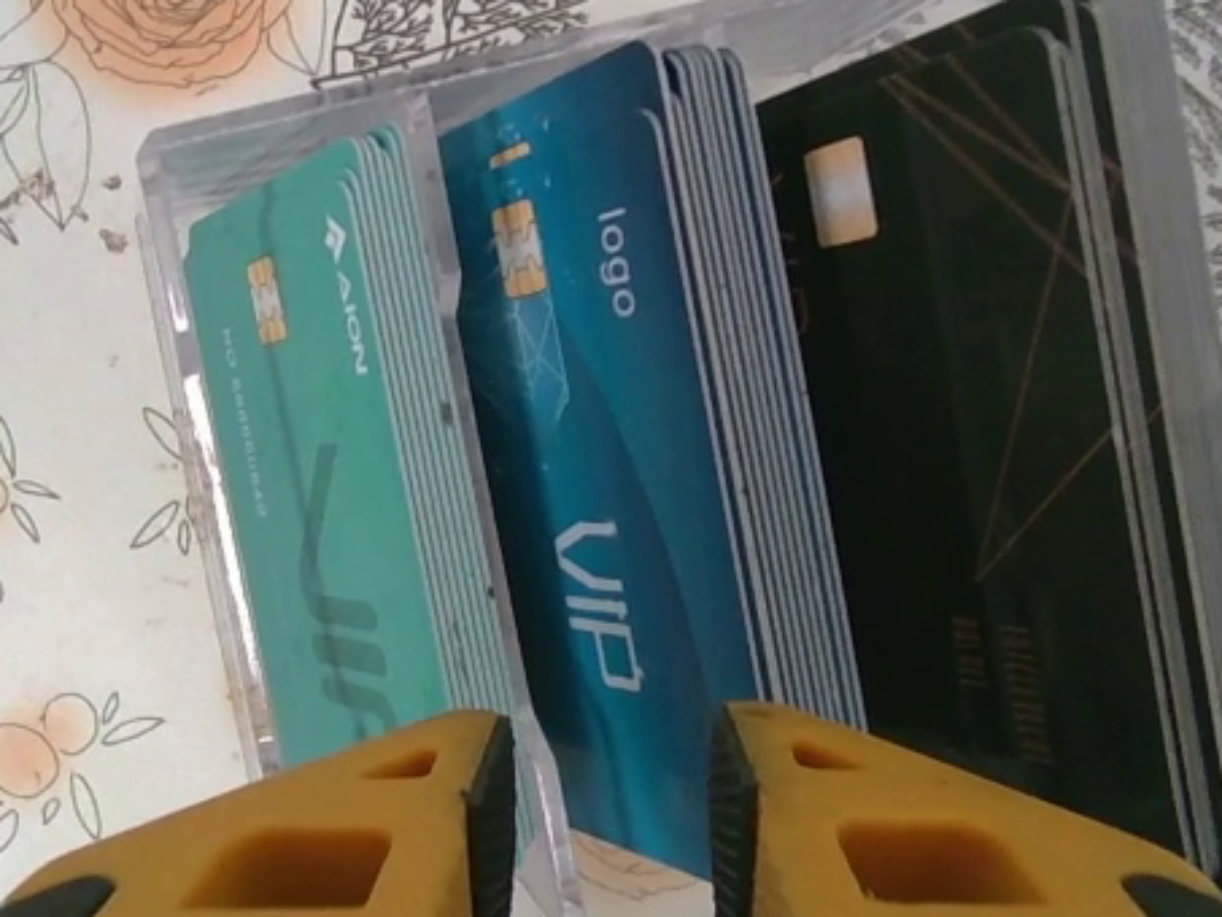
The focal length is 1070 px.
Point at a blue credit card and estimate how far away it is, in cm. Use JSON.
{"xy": [578, 322], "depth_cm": 11.9}
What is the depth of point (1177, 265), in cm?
9.7
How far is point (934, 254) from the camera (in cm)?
10.9
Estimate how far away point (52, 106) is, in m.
0.166
